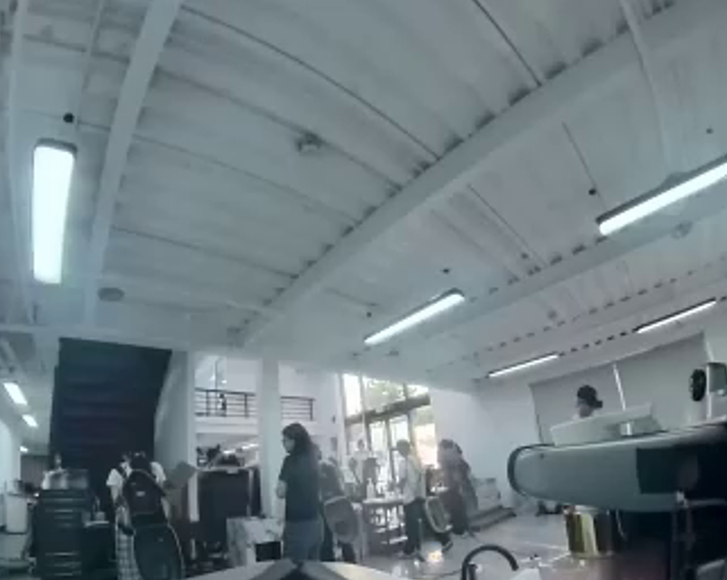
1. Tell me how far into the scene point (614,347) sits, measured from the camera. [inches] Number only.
212.9
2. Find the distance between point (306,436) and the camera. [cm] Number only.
235.5
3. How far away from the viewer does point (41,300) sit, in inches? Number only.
95.7
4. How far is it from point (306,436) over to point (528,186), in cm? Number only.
252.0
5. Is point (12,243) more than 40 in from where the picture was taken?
yes
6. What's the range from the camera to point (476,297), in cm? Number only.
412.2
